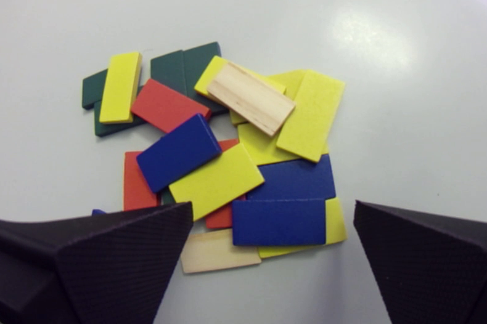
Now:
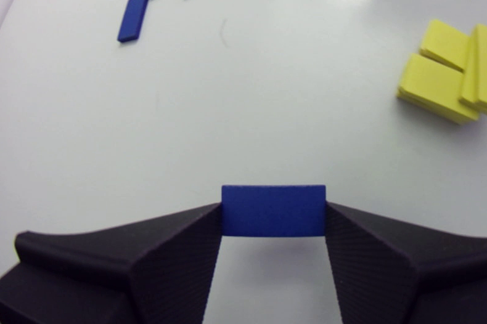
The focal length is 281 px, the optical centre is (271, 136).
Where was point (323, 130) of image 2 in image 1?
out of view
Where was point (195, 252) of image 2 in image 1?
on the gripper
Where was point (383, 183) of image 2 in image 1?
out of view
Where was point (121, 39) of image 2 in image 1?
hidden
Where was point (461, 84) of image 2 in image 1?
out of view
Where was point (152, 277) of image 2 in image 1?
on the gripper
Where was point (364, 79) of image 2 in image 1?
out of view
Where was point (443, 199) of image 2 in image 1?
out of view
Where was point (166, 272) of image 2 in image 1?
on the gripper
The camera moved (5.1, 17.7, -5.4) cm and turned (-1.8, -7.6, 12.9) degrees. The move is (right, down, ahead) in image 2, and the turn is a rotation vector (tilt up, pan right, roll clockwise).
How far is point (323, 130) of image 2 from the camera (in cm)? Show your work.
Same point in image 1: out of view, so can't triangulate
Depth by eye ≈ 14.9 cm
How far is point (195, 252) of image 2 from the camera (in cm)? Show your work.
Same point in image 1: it moves with the camera, so can't triangulate
Depth by eye ≈ 9.3 cm
